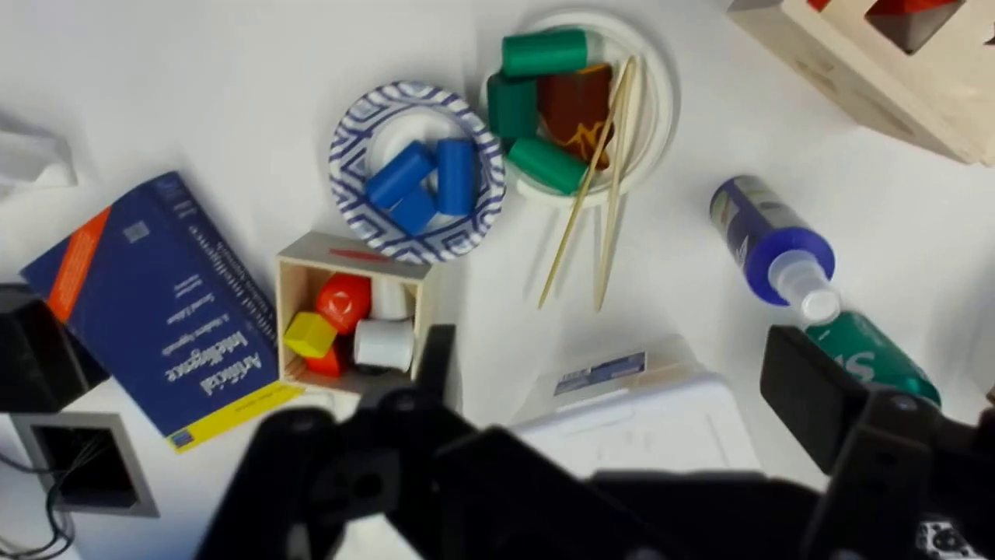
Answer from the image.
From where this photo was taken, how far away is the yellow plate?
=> No yellow plate in view, so I can't say.
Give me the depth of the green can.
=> 16.5 inches
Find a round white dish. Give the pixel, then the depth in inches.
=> column 664, row 101, 17.8 inches
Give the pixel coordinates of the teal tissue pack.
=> I'd need a view that shows the teal tissue pack, and this one doesn't.
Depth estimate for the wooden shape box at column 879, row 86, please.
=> 12.0 inches
